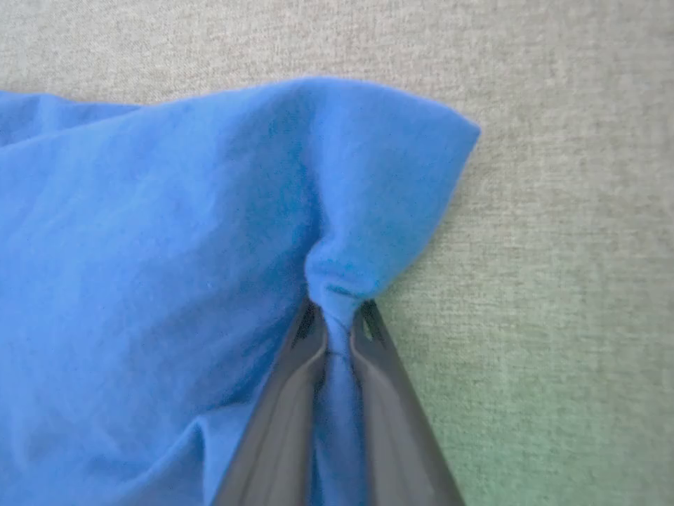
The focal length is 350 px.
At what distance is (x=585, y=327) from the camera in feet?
0.29

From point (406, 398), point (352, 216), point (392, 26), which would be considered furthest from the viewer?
point (392, 26)

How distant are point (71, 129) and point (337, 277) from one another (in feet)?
0.31

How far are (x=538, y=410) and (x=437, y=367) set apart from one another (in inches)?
1.09

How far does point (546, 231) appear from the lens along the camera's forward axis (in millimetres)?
92

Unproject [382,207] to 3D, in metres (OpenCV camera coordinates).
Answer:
(0.011, -0.011, 0.085)

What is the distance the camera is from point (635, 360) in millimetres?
86

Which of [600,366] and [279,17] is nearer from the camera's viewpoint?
[600,366]

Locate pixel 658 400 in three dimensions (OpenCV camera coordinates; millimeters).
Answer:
(82, 38, 84)

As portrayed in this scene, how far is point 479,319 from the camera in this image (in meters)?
0.10

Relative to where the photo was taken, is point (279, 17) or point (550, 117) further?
point (279, 17)

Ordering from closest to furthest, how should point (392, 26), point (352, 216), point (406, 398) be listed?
point (406, 398) → point (352, 216) → point (392, 26)

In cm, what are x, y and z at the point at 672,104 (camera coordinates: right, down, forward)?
(8.9, -3.9, 8.7)

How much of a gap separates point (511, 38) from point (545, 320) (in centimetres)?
8.1

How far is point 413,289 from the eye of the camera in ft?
0.33

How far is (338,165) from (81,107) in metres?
0.10

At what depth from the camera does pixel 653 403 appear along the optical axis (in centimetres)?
8.4

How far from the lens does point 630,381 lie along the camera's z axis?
0.09 meters

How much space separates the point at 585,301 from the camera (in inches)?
3.50

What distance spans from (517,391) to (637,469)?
0.115 ft

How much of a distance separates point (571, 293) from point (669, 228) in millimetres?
29

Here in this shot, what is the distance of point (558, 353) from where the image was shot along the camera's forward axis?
0.295ft
